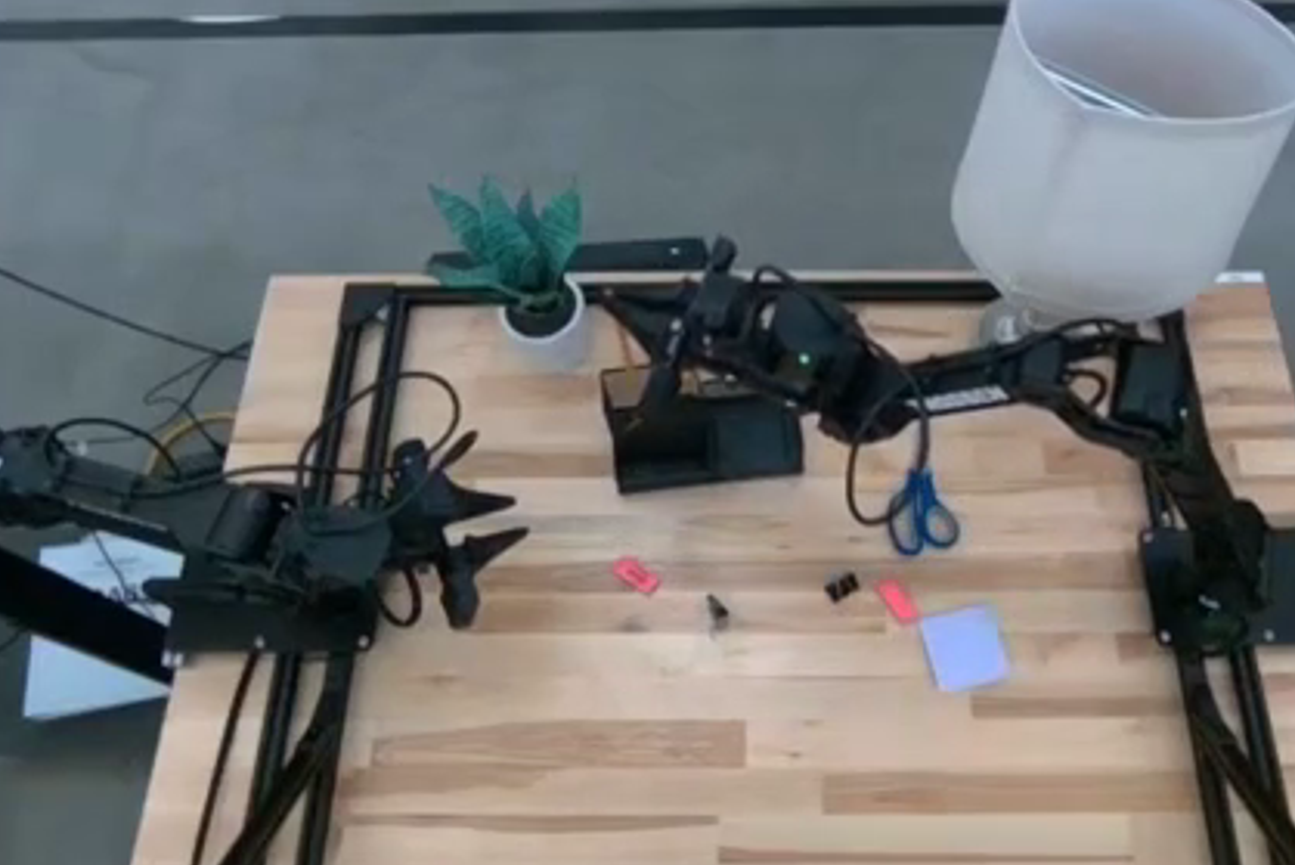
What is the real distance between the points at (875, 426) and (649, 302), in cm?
23.1
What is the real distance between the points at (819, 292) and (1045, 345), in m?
0.186
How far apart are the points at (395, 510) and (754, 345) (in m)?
0.350
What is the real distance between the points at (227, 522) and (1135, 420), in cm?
73.0
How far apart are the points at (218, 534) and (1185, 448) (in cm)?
77.3
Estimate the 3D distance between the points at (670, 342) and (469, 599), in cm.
28.6
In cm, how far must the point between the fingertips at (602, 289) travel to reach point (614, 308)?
2.1
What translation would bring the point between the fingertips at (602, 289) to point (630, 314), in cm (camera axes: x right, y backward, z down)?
2.7, 1.3, 2.4
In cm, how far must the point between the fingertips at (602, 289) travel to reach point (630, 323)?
3.9
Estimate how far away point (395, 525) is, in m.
0.874
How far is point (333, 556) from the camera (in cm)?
77.8
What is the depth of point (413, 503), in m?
0.857
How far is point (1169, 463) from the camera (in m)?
0.797
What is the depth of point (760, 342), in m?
0.870
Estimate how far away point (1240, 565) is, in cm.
88.5
